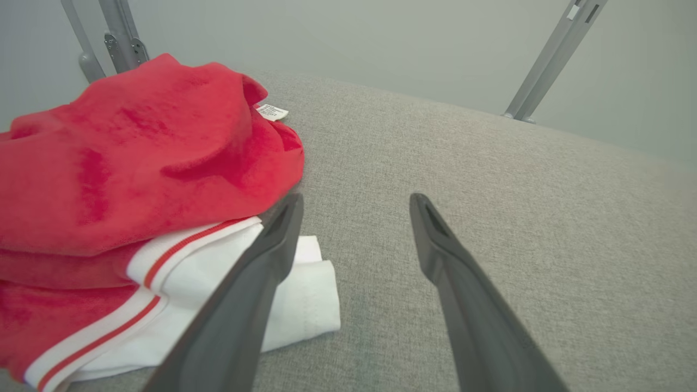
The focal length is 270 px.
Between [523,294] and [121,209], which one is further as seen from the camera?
[523,294]

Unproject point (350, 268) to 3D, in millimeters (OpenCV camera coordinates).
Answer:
(1, 51, 166)

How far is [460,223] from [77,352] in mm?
231

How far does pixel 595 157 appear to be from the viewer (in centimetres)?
31.2

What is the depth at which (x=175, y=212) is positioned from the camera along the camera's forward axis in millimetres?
119

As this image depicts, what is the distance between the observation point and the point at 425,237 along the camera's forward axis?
0.274 feet

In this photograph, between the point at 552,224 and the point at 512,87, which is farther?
the point at 512,87

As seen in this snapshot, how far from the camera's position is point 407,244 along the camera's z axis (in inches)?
7.16

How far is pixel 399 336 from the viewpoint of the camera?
143 mm

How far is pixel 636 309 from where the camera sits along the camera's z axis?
6.66 inches

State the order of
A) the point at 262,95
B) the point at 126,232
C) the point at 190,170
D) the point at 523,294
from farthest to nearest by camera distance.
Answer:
the point at 262,95, the point at 523,294, the point at 190,170, the point at 126,232

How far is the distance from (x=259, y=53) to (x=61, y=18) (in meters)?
0.39

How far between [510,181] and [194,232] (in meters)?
0.26

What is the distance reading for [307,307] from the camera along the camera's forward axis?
122 millimetres

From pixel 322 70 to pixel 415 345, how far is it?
65.2 centimetres

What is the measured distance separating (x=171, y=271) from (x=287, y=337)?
0.06 m

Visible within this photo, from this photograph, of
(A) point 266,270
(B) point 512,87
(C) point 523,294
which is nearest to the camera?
(A) point 266,270

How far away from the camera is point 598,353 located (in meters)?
0.15

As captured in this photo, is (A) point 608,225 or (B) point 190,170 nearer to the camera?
(B) point 190,170

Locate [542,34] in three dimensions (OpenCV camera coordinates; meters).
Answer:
(0.409, -0.322, 0.543)

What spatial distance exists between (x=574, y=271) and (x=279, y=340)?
0.20m

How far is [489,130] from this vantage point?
1.045 ft

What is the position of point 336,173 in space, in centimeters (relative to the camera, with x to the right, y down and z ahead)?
(-1.0, -1.1, 22.2)
